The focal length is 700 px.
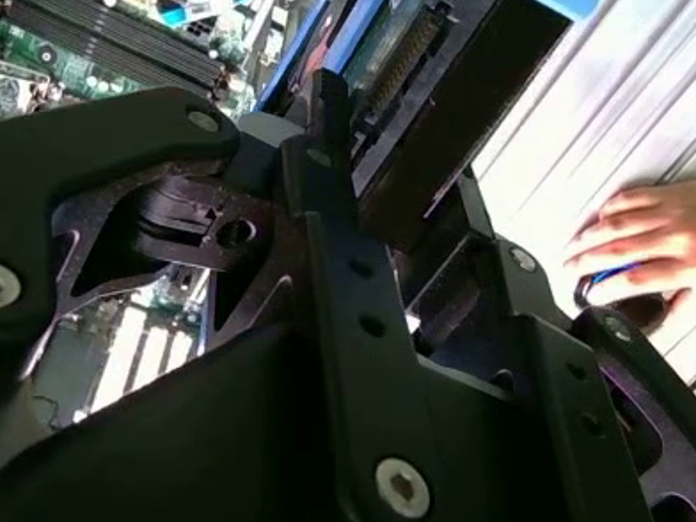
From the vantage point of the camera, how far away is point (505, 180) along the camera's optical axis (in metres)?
0.501

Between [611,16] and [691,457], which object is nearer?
[691,457]

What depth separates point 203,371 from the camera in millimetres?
77

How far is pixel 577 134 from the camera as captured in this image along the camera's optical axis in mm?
479

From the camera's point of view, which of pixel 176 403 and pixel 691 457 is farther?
pixel 691 457

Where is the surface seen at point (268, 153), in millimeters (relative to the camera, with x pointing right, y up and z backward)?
(-13, 18, -118)

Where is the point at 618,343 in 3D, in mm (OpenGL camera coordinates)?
(44, -13, -117)

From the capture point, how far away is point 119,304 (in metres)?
0.530

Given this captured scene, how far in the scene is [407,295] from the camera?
13.7 centimetres

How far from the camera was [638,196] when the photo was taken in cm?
49.3

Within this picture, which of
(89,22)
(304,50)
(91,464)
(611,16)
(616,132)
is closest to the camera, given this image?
(91,464)

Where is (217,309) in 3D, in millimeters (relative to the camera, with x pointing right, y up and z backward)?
(-21, -8, -112)

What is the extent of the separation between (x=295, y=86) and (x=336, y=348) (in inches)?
4.67

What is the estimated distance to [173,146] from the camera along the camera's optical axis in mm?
97

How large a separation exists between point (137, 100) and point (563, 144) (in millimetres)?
427

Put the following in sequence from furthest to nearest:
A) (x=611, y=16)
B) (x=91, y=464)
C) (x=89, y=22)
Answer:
(x=611, y=16)
(x=89, y=22)
(x=91, y=464)

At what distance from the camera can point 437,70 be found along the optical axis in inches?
4.73

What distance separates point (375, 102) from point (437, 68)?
1.7 centimetres

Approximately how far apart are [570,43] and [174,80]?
25.2 centimetres

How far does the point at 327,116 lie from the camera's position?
12.8cm

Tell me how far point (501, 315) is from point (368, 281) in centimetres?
3.0

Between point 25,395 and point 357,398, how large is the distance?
3.4 centimetres
